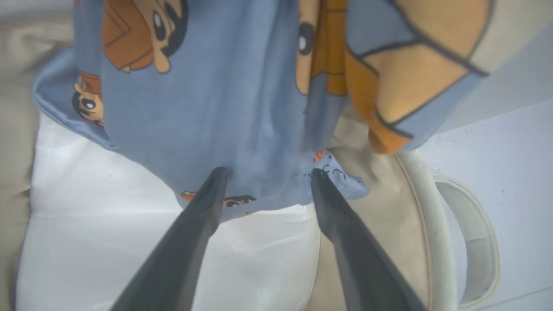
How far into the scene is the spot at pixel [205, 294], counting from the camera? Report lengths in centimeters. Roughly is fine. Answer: The camera is 19 cm from the spot at pixel [205, 294].
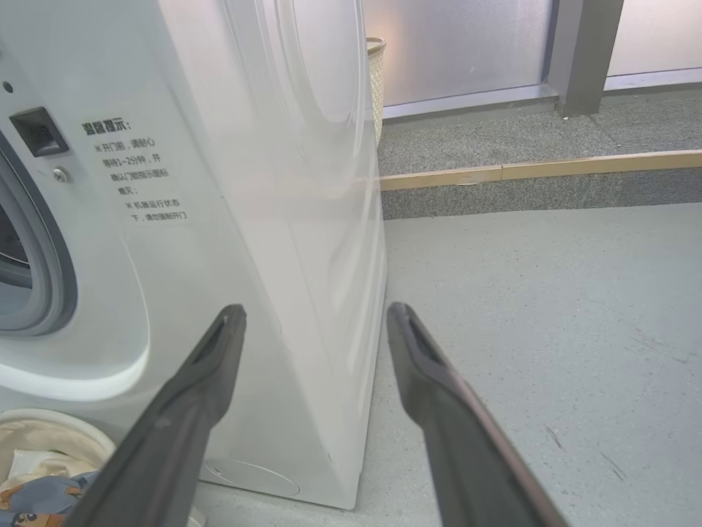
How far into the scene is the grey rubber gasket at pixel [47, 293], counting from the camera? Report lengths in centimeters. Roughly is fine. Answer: The camera is 25 cm from the grey rubber gasket at pixel [47, 293].
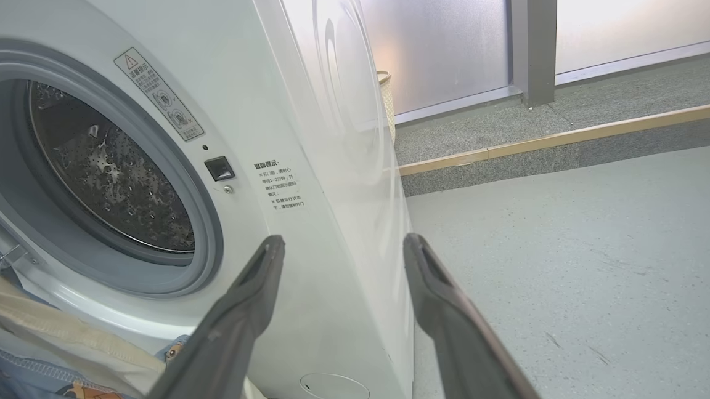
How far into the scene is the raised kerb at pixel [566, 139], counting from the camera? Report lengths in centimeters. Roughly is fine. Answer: The camera is 86 cm from the raised kerb at pixel [566, 139].
